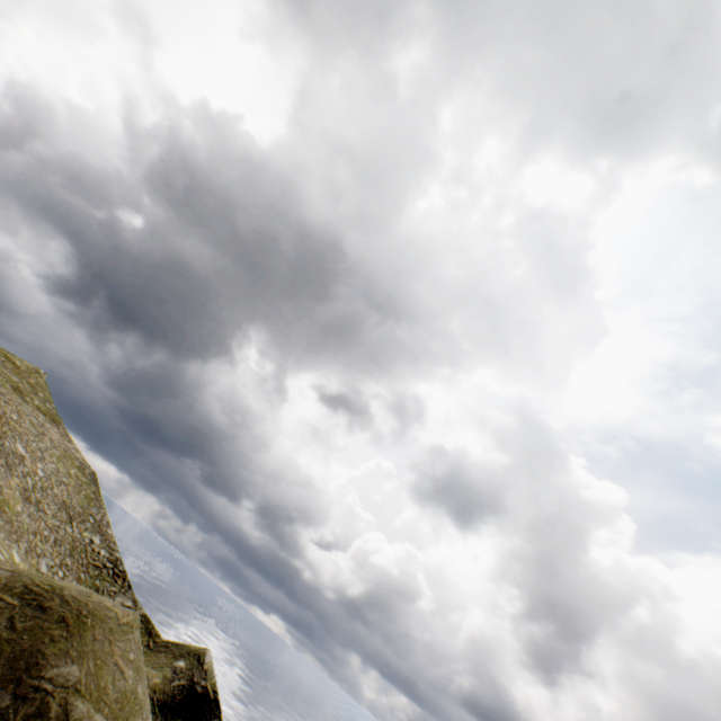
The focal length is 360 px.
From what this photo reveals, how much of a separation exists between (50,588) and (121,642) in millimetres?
4334

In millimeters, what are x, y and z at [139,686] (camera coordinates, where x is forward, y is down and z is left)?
(17422, 15761, 10698)

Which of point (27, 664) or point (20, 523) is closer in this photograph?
point (27, 664)

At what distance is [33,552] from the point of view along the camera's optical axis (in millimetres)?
31797

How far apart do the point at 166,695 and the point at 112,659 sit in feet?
62.2

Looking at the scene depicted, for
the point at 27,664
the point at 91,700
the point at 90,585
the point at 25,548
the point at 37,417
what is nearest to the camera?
the point at 27,664

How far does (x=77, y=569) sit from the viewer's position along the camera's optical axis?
3597 cm

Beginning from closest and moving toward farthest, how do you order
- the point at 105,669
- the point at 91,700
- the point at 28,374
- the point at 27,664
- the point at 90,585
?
the point at 27,664, the point at 91,700, the point at 105,669, the point at 90,585, the point at 28,374

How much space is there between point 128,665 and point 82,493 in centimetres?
3604

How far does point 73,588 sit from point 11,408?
30962 millimetres

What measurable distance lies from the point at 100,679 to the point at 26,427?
35.9 meters

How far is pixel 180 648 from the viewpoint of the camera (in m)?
34.4

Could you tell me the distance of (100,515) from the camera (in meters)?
44.7

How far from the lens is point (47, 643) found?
14.6 meters

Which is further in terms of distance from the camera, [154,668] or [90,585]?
[90,585]

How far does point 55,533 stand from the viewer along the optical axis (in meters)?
35.8

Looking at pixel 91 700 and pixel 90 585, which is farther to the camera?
pixel 90 585

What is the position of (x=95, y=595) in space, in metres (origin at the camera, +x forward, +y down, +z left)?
(19.42, 12.65, 14.29)

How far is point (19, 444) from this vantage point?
36.7 meters

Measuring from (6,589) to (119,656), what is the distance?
5.93 meters

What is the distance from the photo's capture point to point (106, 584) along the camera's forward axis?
37.8 metres

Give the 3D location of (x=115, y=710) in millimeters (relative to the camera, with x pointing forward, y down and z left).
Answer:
(15492, 15032, 10530)

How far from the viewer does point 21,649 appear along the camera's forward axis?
13.9 meters
